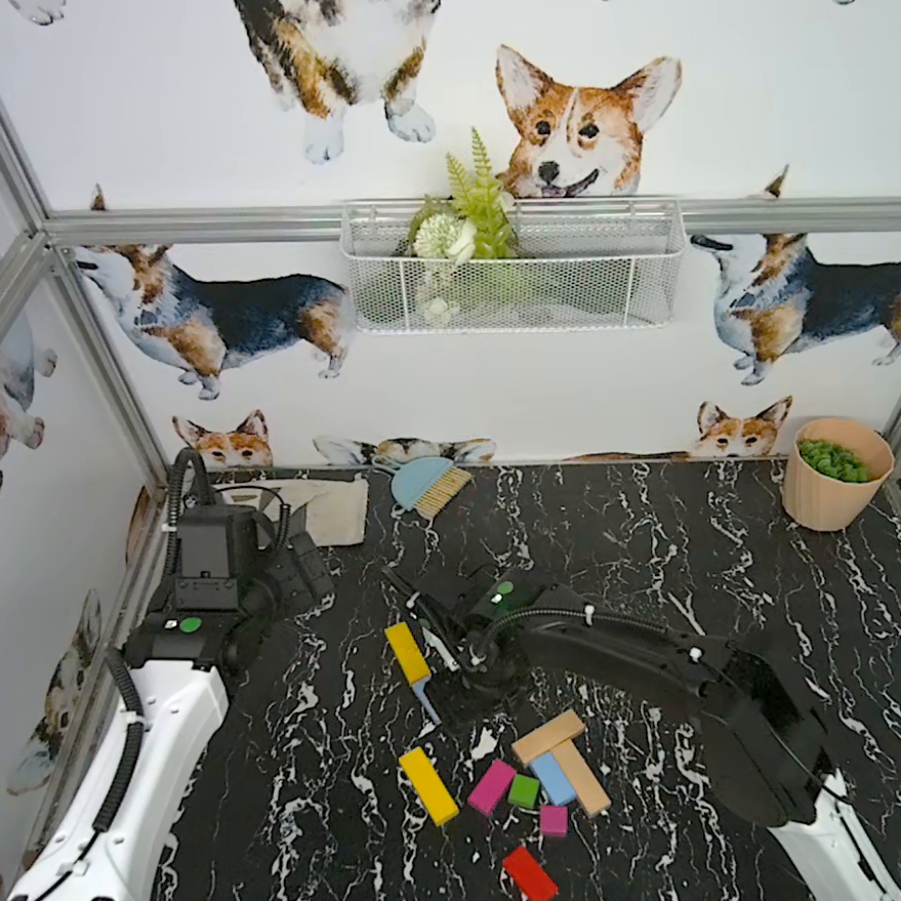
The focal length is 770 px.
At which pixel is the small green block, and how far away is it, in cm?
(525, 789), 89.4 cm
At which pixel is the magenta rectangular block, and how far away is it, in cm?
(486, 796), 88.6 cm
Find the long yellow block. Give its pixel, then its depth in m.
(434, 793), 0.894 m
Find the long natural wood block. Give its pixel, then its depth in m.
(549, 737), 0.940 m
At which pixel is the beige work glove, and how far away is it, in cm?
(334, 507), 119.1 cm
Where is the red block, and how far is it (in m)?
(522, 864), 0.845 m
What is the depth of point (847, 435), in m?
1.124
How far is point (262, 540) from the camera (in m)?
1.140
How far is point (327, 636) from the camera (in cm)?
104.3
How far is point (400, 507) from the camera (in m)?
1.191
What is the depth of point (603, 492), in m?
1.213
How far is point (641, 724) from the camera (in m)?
0.953
